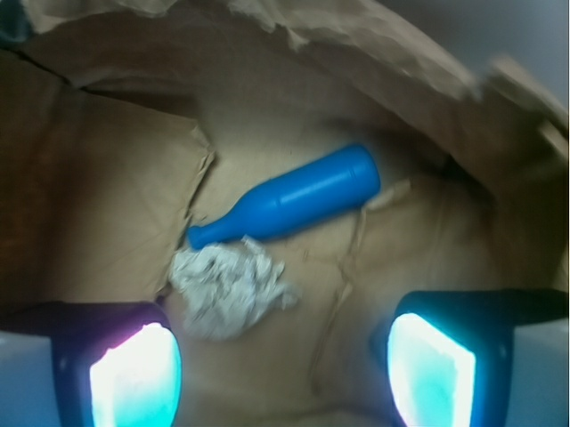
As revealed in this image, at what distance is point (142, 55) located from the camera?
15.8 centimetres

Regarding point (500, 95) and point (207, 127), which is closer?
point (500, 95)

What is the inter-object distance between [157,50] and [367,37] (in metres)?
0.12

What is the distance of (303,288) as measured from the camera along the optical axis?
0.18 meters

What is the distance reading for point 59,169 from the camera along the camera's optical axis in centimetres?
18.5

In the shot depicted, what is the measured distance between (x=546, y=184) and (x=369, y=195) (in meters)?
0.08

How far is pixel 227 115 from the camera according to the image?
0.607 ft

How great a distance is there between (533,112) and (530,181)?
3.5 centimetres

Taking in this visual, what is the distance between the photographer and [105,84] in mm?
178

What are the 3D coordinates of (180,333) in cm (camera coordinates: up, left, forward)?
(-7.3, 5.7, 18.3)

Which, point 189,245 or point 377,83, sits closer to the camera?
point 377,83

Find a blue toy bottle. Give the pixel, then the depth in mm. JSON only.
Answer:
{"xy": [289, 201], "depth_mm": 158}

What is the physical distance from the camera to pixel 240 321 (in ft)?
0.51

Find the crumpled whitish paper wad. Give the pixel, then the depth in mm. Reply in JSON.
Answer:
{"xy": [230, 286], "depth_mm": 153}

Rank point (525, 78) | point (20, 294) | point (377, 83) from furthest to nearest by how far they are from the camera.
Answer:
point (20, 294)
point (377, 83)
point (525, 78)

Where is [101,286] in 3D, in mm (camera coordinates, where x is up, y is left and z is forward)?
(-44, 107, 182)

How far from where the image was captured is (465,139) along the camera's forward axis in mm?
113

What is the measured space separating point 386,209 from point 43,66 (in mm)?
206

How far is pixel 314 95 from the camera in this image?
0.17 meters
